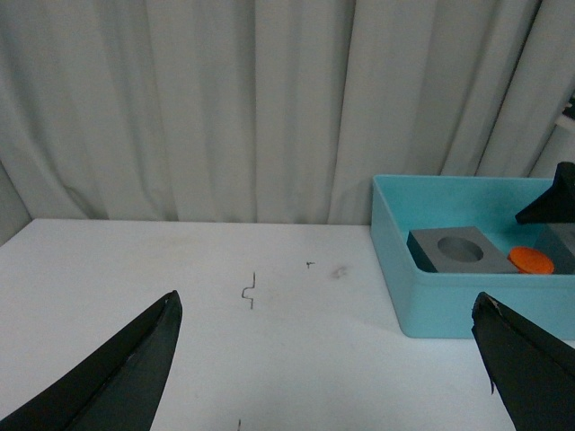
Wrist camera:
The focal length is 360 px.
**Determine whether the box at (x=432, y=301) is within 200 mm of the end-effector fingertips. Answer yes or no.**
No

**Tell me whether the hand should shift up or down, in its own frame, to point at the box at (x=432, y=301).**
Down

